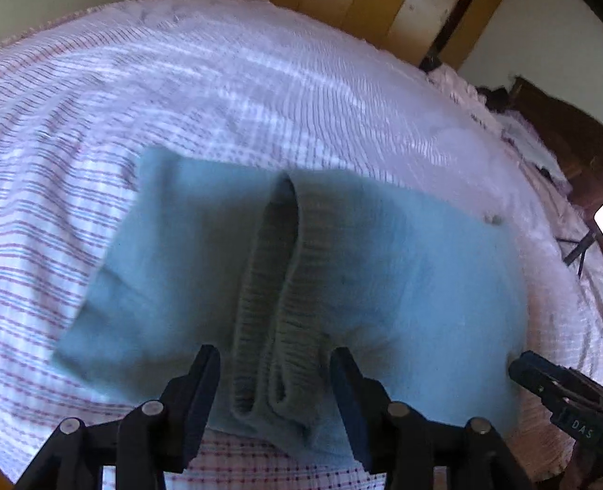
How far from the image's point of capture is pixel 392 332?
0.153 m

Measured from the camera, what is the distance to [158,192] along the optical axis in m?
0.141

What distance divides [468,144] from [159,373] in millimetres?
615

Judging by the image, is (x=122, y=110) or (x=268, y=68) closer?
(x=122, y=110)

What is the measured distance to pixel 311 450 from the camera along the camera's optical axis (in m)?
0.109

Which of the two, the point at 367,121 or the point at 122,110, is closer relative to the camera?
the point at 122,110

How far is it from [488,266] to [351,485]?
0.689 feet

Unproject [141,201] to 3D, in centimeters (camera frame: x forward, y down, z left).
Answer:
(13.7, -2.6, 8.5)

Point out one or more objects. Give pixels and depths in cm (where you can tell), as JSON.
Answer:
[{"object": "tripod", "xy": [579, 250]}, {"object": "grey ribbed waistband", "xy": [275, 316], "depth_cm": 12.8}]

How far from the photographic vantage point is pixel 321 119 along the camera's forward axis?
0.272 m

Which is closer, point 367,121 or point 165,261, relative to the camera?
point 165,261

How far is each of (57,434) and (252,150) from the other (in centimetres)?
18.4

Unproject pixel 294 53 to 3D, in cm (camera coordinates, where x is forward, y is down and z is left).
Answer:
(39.4, -31.1, 0.3)

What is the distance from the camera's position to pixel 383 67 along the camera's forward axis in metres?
0.693

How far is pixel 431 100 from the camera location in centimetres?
65.8

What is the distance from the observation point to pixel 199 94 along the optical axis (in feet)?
0.704

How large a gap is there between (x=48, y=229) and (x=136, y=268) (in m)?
0.061

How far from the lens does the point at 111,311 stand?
0.108m
